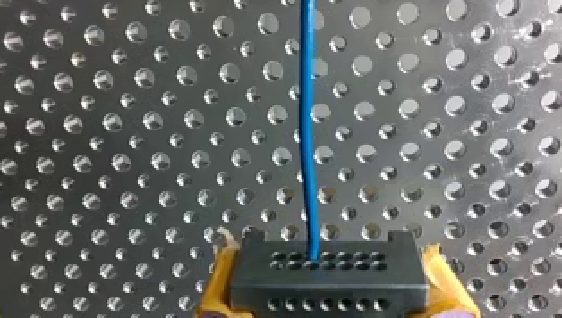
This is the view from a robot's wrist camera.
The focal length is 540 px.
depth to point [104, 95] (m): 0.263
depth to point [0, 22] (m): 0.261
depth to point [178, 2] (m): 0.243
